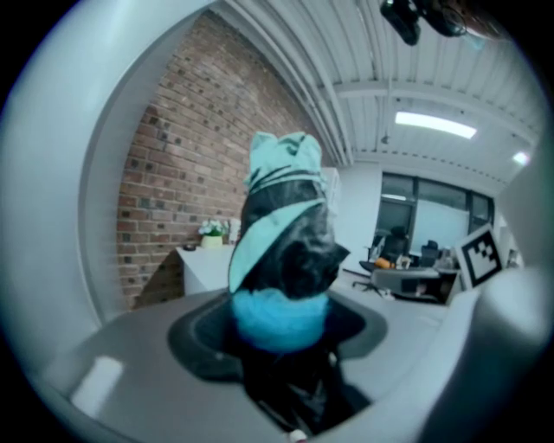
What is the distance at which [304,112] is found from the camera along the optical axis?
138.2 centimetres

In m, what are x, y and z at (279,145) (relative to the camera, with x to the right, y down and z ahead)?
(0.001, -0.053, 0.082)

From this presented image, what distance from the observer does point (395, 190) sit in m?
2.35

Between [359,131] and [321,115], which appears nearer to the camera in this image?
[321,115]

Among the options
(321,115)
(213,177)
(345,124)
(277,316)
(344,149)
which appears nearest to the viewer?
(277,316)

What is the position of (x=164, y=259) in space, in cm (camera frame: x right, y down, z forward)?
(-61.9, 20.0, 56.9)

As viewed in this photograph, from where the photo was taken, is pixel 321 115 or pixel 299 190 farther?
pixel 321 115

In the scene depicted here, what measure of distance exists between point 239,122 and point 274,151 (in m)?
0.98

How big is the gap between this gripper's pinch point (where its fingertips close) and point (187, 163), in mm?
780

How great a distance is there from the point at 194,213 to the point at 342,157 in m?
2.71

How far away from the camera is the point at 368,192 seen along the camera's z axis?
2.41 m

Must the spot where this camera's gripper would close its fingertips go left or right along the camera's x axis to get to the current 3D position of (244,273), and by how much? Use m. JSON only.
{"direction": "left", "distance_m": 0.025}

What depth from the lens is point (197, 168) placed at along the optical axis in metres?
0.64

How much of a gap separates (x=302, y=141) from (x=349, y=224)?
2.91 m

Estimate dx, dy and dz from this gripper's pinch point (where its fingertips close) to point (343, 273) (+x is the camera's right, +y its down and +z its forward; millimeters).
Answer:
(1383, 1026, 2360)

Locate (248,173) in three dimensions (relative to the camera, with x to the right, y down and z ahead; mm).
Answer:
(-214, -375, 943)

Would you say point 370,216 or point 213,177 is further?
point 370,216

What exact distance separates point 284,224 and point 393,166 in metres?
3.42

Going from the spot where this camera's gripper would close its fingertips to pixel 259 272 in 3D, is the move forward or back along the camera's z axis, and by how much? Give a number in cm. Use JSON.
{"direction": "back", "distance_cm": 4.5}

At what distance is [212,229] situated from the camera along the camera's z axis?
2.296 ft

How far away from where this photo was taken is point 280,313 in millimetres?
62

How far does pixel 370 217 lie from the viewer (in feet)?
7.76

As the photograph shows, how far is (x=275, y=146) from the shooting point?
83mm

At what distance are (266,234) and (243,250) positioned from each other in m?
0.02

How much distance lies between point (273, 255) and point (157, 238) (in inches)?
30.56

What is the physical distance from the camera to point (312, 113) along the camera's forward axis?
1455 mm

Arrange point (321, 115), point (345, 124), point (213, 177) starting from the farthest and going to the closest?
point (345, 124)
point (321, 115)
point (213, 177)
